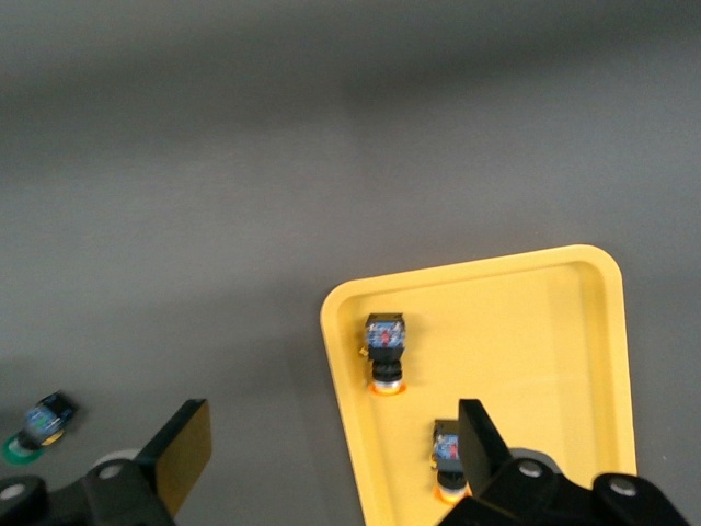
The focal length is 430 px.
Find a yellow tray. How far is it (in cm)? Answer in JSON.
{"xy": [519, 333], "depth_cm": 40.7}
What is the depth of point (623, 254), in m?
0.384
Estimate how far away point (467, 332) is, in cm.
41.2
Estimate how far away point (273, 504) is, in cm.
48.2
